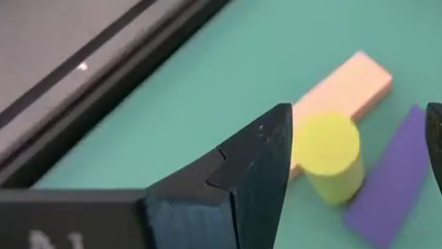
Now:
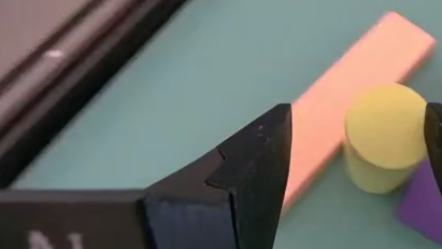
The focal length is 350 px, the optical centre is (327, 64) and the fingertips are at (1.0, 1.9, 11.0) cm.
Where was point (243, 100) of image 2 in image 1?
[231, 118]
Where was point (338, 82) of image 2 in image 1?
[309, 107]
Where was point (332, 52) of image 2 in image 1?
[310, 79]
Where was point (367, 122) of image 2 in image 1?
[316, 147]
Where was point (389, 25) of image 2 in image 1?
[354, 63]
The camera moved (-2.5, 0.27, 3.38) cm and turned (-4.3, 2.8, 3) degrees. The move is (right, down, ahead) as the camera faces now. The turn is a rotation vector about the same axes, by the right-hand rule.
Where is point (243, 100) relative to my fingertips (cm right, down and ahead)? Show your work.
In image 1: (231, 118)
Lens distortion: small
Corrected for the turn = (231, 118) rotated by (4.3, -2.8, -3) degrees = (216, 97)
Shift in x = 216 - 243 = -27 px
Pixels from centre = 216 - 327 = -111 px
Depth = (focal length · move right - pixels from centre · move ahead) / shift = (350 · (-2.5) - (-111) · 3.38) / (-27) = (-875 - (-375.18)) / (-27) = -499.82 / (-27) = 18.5 cm
Right of the camera = (x - centre x) · depth / focal length = (243 - 327) · 18.5 / 350 = -4.4 cm
Down from the camera = (y - centre y) · depth / focal length = (100 - 64) · 18.5 / 350 = 1.9 cm
From the fingertips = (right, down, depth) - fingertips = (-4.4, 1.9, 18.5) - (1.0, 1.9, 11.0) = (-5.4, 0.0, 7.5) cm
Between the fingers? no
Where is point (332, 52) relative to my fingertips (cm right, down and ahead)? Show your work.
In image 1: (310, 79)
Lens distortion: small
Corrected for the turn = (310, 79) rotated by (4.3, -2.8, -3) degrees = (293, 54)
Shift in x = 293 - 332 = -39 px
Pixels from centre = 293 - 327 = -34 px
Depth = (focal length · move right - pixels from centre · move ahead) / shift = (350 · (-2.5) - (-34) · 3.38) / (-39) = (-875 - (-114.92)) / (-39) = -760.08 / (-39) = 19.5 cm
Right of the camera = (x - centre x) · depth / focal length = (332 - 327) · 19.5 / 350 = 0.3 cm
Down from the camera = (y - centre y) · depth / focal length = (52 - 64) · 19.5 / 350 = -0.7 cm
From the fingertips = (right, down, depth) - fingertips = (0.3, -0.7, 19.5) - (1.0, 1.9, 11.0) = (-0.7, -2.6, 8.5) cm
Between the fingers? no
